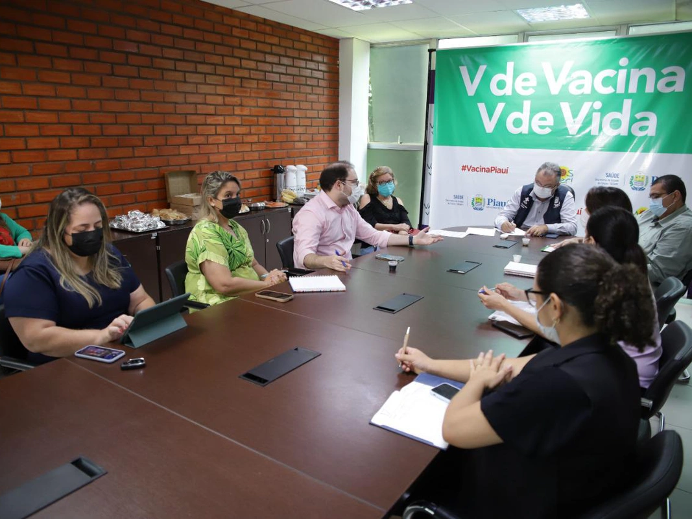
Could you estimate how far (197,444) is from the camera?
4.29 feet

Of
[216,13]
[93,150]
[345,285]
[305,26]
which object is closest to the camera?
[345,285]

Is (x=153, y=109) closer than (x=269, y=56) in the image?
Yes

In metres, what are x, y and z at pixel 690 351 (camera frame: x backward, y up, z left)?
(-1.90, -0.34, -1.28)

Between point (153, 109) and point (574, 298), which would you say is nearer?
point (574, 298)

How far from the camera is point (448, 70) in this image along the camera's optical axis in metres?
5.92

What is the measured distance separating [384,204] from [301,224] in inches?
59.0

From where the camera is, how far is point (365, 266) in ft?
10.5

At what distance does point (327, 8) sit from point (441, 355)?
3908 millimetres

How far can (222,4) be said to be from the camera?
4.63 m

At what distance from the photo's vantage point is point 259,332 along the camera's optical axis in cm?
207

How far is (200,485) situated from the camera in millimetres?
1157

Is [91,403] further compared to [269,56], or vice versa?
[269,56]

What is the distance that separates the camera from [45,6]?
11.4 ft

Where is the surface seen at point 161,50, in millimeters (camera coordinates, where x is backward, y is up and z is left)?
(-4285, 1805, 1590)

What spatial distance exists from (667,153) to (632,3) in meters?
1.45

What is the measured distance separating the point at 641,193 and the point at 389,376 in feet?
14.8

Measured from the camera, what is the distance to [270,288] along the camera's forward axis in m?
2.69

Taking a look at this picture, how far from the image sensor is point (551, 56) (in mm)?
5293

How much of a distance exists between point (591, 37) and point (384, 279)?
3986 mm

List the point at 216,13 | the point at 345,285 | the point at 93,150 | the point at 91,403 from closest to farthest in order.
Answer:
the point at 91,403
the point at 345,285
the point at 93,150
the point at 216,13

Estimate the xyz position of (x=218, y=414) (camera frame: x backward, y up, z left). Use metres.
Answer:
(-1.45, -0.45, 0.37)

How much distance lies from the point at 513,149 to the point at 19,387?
210 inches
